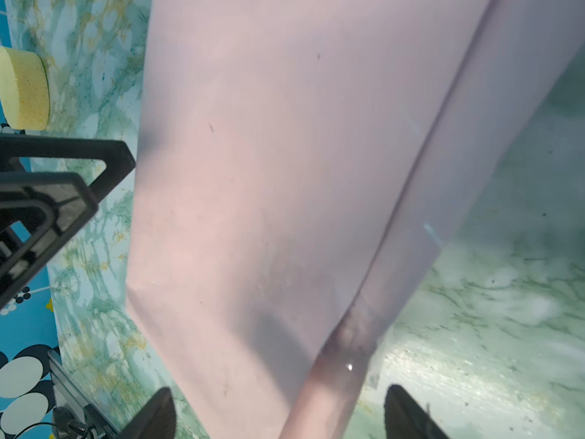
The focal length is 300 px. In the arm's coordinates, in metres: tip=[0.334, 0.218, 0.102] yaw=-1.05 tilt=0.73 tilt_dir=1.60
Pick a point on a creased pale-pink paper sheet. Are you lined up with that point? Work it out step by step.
Creased pale-pink paper sheet: pixel (312, 76)
Going straight down, the gripper lands at: (376, 308)
Error right in the image: about 0.007 m (measured parallel to the ground, though from here the point appears left of the landing spot)
Error up in the image: about 0.092 m
Image right, in the arm's axes = (cos(yaw), sin(yaw)) = (cos(-1.05), sin(-1.05)) = (0.498, -0.867)
Image up, in the arm's axes = (-sin(yaw), cos(yaw)) = (0.867, 0.498)
Move = error right * image right + error up * image up = 0.007 * (0.498, -0.867) + 0.092 * (0.867, 0.498) = (0.083, 0.040) m
Target = tip + move = (0.334, 0.218) + (0.083, 0.040) = (0.417, 0.258) m
Distance to move = sqrt(0.083^2 + 0.040^2) = 0.092 m
Lined up (within 0.02 m)? 0.092 >= 0.02, so no
